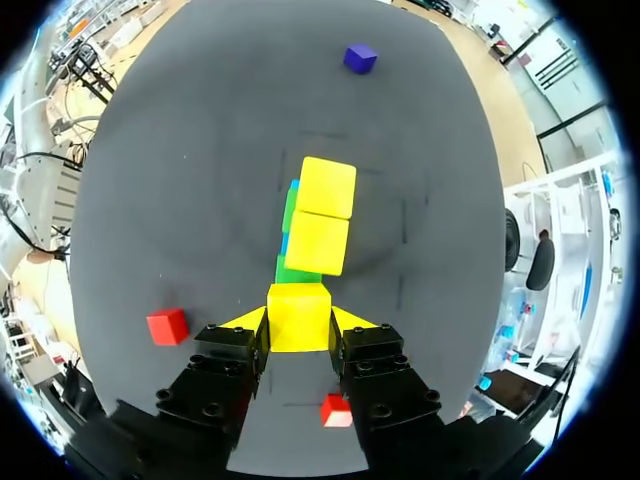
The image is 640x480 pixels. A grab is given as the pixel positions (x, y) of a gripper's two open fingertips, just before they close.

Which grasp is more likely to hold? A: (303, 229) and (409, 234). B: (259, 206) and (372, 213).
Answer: B

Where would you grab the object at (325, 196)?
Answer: [[276, 214], [354, 229]]

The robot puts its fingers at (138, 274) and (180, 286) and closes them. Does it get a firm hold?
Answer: No

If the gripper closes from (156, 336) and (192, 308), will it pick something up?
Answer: Yes

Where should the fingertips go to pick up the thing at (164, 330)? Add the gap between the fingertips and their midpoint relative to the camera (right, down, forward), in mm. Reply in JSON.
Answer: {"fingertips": [[150, 309], [195, 323]], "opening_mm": 60, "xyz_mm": [-139, 86, 173]}

